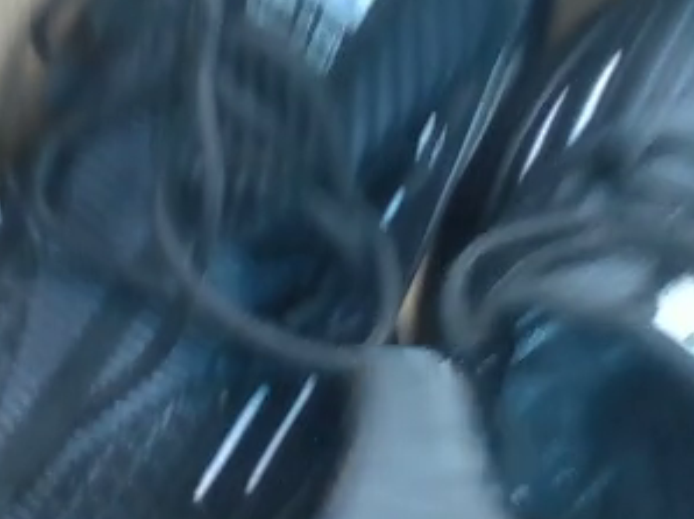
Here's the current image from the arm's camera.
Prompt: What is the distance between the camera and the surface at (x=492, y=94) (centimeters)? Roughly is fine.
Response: Roughly 28 cm.

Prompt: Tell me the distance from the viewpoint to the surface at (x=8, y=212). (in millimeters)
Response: It's about 268 mm away.

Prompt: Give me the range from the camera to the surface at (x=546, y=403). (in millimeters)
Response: Approximately 253 mm.

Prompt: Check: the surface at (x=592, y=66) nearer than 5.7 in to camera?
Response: No.

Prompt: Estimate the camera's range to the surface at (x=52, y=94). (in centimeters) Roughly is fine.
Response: 27 cm or so.

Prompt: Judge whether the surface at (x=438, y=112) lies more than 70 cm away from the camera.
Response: No.

